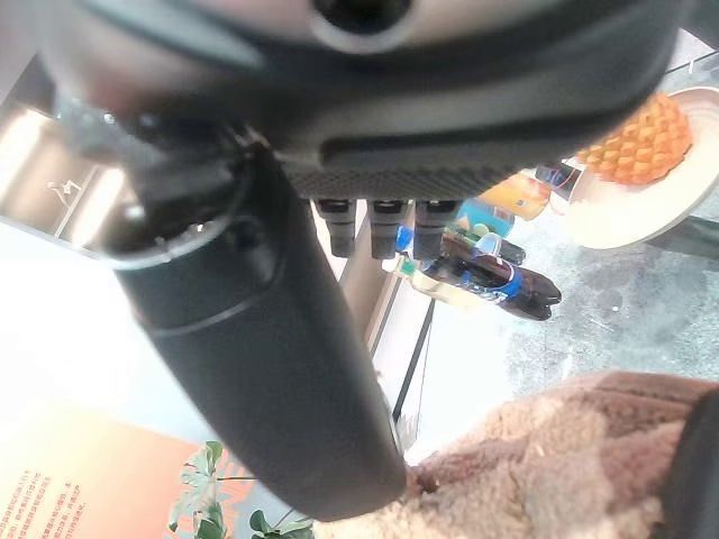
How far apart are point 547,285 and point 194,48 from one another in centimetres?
46.9

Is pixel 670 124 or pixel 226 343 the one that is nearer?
pixel 226 343

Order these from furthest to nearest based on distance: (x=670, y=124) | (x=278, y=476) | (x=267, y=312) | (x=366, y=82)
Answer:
1. (x=670, y=124)
2. (x=278, y=476)
3. (x=267, y=312)
4. (x=366, y=82)

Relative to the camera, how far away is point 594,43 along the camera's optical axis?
42mm

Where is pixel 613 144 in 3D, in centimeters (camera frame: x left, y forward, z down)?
(-26.4, 34.8, -13.9)

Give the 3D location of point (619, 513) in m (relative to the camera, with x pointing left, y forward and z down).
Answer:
(-0.062, 0.079, 0.055)

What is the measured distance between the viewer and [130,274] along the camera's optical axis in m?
0.061

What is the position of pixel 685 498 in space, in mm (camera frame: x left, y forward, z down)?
(-68, 69, 46)

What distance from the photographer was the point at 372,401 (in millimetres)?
100

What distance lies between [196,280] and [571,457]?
10.7cm

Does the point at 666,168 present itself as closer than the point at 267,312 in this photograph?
No

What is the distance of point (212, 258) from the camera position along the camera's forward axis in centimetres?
6.0

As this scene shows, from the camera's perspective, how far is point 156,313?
0.066 meters

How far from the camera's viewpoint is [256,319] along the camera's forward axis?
2.69 inches

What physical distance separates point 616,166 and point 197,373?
0.449m

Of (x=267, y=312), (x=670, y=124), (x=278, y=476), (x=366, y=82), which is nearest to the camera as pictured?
(x=366, y=82)

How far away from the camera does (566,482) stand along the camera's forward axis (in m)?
0.091

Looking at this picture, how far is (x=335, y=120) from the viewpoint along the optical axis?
5.1cm

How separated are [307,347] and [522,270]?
41.9 centimetres

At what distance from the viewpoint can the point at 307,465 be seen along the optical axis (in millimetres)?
97

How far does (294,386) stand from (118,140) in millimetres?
59

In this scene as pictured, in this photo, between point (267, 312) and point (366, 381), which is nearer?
point (267, 312)

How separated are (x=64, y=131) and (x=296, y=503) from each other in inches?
4.36
